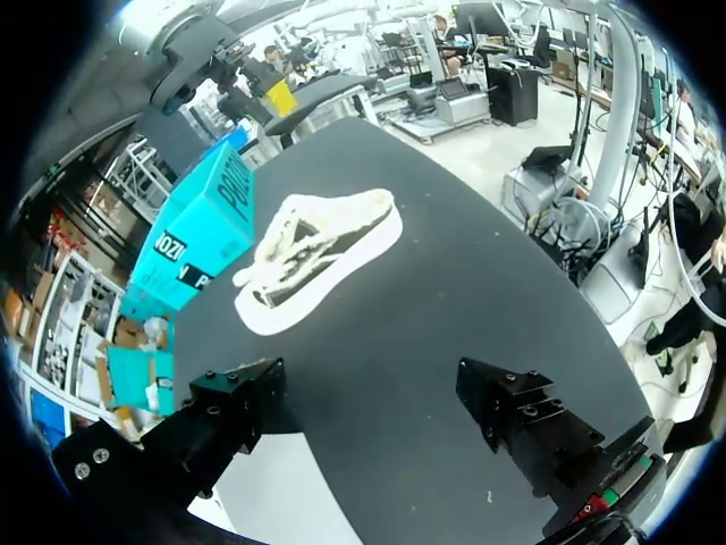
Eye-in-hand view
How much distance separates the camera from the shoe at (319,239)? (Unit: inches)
Roughly 9.2 in.
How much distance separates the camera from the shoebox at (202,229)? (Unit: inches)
Roughly 14.0 in.
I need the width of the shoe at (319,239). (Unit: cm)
Roughly 12.1 cm.
